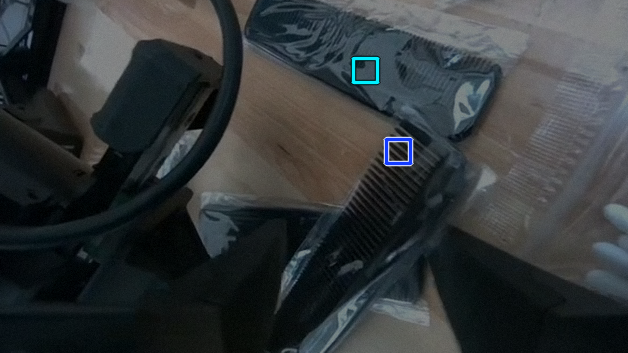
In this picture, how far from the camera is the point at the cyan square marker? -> 12.8 cm
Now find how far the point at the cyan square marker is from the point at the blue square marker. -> 3.5 cm
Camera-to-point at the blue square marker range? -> 11.6 cm
